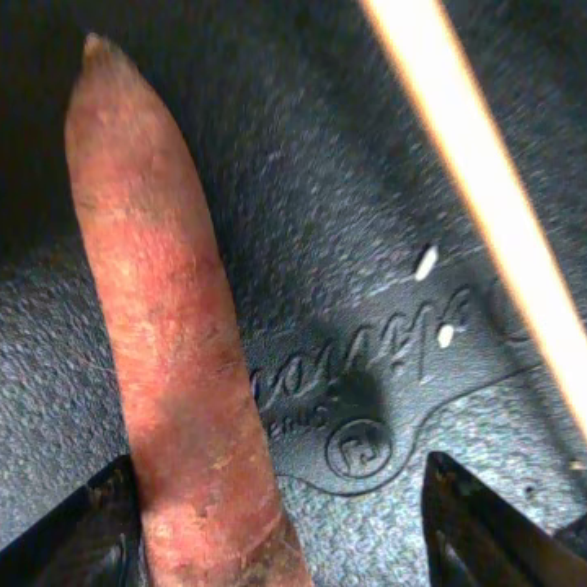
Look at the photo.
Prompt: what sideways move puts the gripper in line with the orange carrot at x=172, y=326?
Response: Around 17 millimeters left.

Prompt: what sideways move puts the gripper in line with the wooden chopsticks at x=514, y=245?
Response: Around 34 millimeters right.

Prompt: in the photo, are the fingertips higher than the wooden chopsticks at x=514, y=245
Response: No.

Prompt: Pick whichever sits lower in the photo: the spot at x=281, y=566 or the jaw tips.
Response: In the photo, the spot at x=281, y=566 appears lower than the jaw tips.

